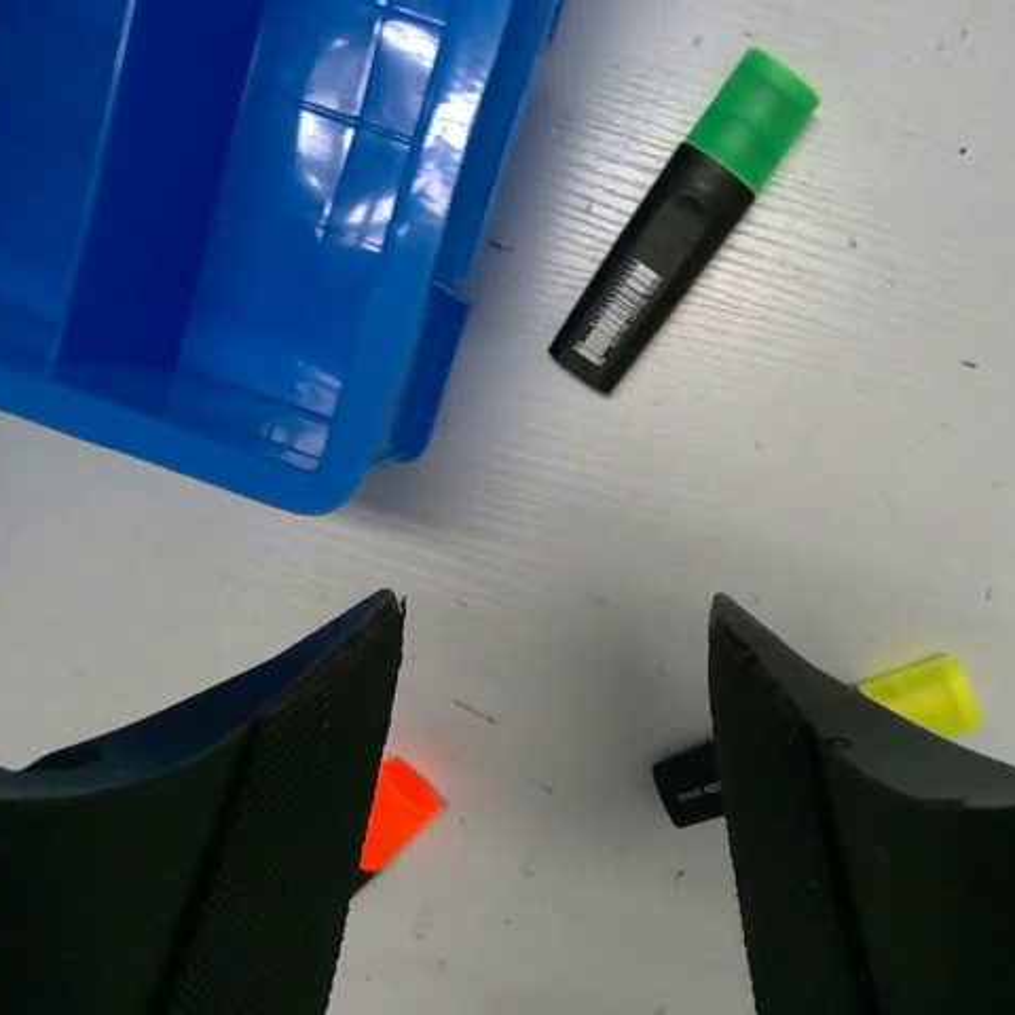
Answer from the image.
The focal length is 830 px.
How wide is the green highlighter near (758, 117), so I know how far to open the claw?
0.025 m.
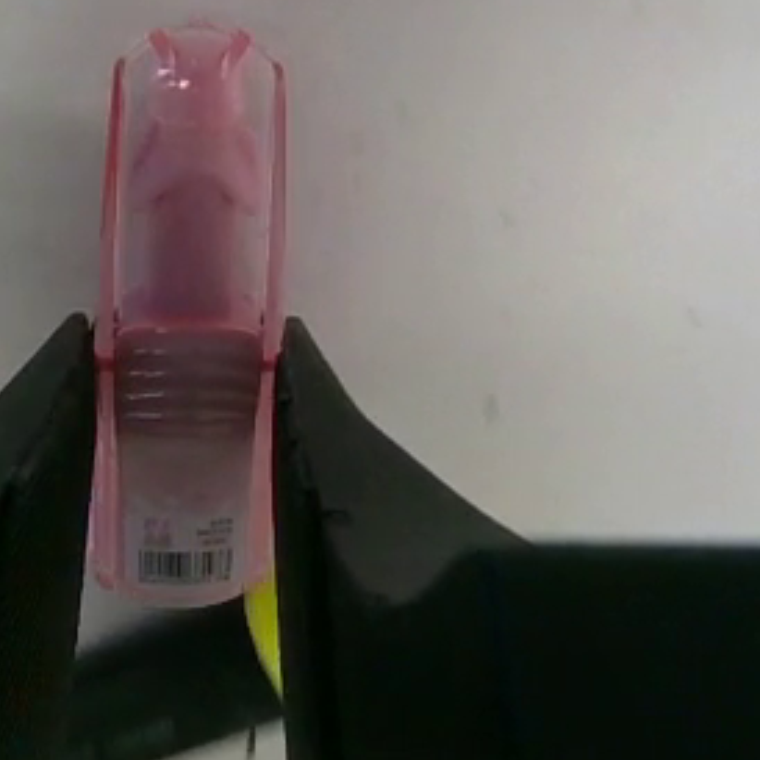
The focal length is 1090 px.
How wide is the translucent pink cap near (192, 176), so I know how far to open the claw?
0.024 m.
